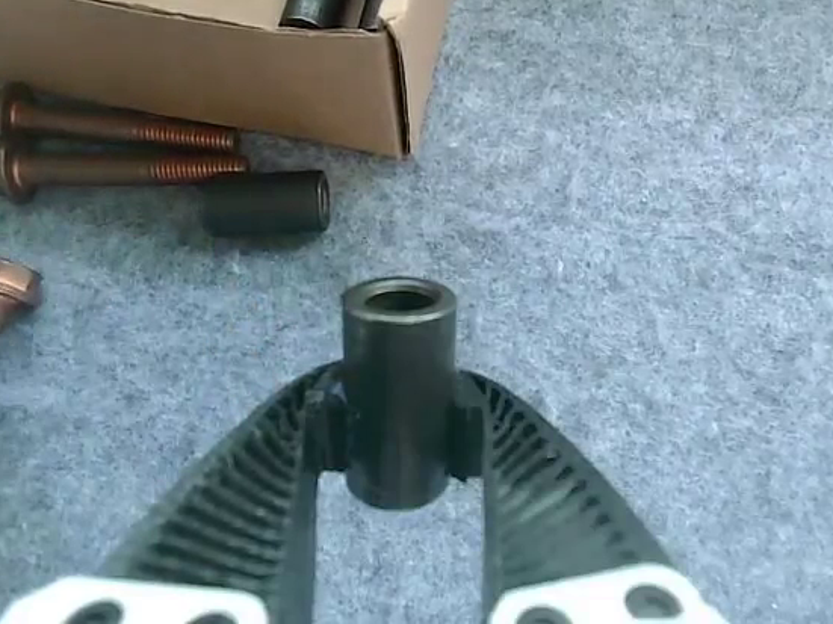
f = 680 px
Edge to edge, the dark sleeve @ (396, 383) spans 1.8 centimetres.
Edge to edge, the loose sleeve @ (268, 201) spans 1.8 centimetres.
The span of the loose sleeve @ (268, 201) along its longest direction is 3.7 centimetres.
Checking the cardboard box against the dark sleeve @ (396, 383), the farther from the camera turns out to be the cardboard box.
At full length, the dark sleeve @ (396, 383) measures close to 3.9 centimetres.
